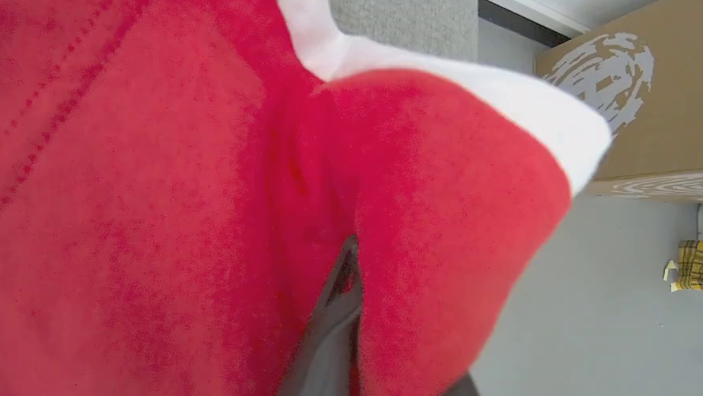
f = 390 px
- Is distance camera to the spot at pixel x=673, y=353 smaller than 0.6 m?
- No
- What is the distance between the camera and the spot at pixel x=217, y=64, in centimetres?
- 10.4 cm
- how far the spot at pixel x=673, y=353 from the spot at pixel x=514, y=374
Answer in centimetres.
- 48.3 cm
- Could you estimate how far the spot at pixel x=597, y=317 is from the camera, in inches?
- 29.1 in
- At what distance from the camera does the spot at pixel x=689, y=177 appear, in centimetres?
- 47.9 cm
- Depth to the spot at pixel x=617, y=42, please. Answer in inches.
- 21.5 in
